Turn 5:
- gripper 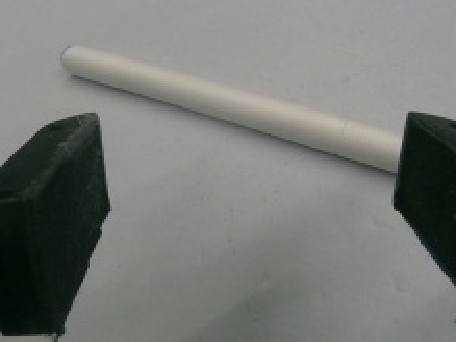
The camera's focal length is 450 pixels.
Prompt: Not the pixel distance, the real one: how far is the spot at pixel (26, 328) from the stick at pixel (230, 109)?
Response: 4.2 in

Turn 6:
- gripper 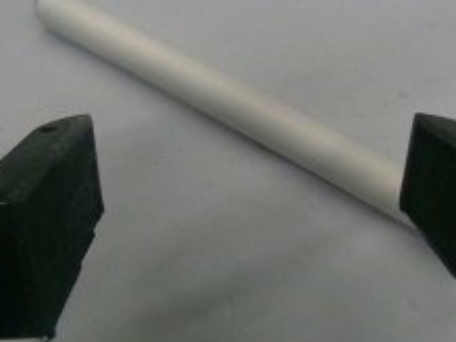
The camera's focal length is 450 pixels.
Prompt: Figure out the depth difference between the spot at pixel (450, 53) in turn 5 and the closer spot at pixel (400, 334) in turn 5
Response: 2.2 in

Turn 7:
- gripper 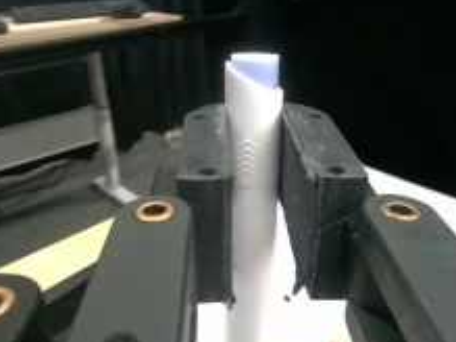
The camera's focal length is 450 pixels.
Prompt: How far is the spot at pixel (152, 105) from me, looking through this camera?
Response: 91.4 in

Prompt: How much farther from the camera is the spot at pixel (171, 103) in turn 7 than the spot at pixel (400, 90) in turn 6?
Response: 89.2 in

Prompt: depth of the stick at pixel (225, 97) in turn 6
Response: 5.0 in

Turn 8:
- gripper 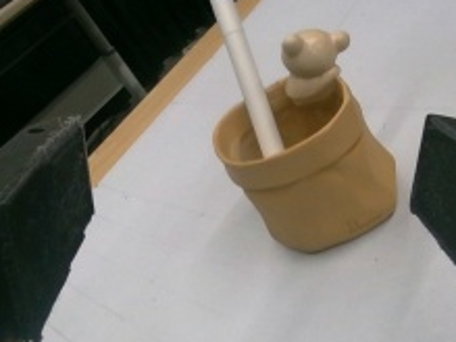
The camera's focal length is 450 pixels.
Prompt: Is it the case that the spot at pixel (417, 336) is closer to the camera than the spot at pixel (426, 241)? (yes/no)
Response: yes

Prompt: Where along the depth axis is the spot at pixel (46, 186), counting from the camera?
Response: 3.4 in

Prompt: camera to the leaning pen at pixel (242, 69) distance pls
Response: 9.6 in

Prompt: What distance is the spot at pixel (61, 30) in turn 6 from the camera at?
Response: 5.5 in

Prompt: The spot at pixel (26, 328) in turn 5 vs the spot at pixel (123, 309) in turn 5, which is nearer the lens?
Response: the spot at pixel (26, 328) in turn 5

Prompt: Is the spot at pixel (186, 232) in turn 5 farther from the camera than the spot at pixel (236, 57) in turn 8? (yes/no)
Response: no

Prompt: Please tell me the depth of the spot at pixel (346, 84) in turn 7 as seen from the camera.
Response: 47.9 in

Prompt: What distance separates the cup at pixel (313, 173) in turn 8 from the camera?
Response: 8.6 in

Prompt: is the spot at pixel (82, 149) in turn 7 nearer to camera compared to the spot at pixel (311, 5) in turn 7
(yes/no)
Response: no

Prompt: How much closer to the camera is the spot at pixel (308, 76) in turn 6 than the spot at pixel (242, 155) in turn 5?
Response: 0.9 in

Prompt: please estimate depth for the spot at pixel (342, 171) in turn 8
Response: 8.7 in

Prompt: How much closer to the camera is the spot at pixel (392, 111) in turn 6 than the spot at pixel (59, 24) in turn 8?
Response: 60.2 in

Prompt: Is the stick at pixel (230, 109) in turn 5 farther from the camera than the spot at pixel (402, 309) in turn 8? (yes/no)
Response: no

